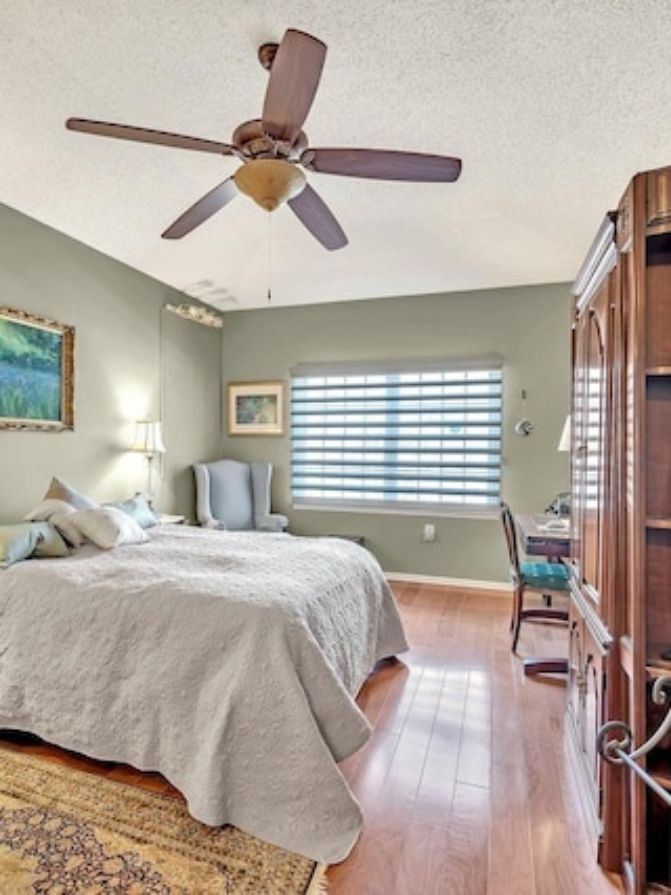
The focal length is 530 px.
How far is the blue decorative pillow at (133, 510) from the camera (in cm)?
356.0
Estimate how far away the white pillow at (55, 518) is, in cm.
295.3
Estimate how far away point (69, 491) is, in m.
3.244
